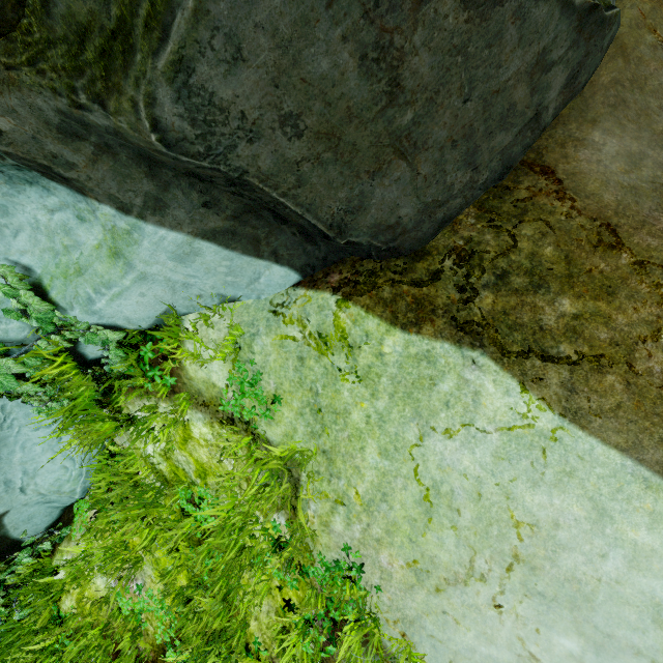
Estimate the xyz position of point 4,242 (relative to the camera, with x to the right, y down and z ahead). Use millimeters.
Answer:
(-2488, -674, 2523)

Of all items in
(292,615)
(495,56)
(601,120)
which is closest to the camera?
(495,56)

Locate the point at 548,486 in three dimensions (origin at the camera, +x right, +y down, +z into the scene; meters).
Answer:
(1.60, 1.14, 2.44)

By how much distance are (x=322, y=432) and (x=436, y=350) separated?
47.9 inches

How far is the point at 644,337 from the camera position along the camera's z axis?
2.50 m

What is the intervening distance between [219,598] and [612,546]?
3500mm

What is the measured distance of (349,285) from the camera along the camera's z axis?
9.32 feet

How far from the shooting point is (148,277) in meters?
2.72

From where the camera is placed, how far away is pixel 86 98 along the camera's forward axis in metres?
1.60

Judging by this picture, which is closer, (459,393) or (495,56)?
(495,56)

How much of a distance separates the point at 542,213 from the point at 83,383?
4.09 metres

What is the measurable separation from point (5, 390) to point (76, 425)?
0.66 m

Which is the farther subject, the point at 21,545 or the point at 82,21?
the point at 21,545

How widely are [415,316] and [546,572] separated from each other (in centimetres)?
211

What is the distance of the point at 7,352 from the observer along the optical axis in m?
2.90

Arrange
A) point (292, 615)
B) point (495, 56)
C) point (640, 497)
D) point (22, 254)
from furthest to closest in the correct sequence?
point (292, 615), point (22, 254), point (640, 497), point (495, 56)

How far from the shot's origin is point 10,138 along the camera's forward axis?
180cm

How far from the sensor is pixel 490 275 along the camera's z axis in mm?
2662

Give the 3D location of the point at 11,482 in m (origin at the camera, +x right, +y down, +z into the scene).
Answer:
(-4.00, 1.88, 4.14)

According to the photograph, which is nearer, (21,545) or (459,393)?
(459,393)

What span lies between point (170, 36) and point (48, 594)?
6059 millimetres

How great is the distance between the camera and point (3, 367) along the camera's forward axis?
9.21ft

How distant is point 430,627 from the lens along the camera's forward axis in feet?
8.86
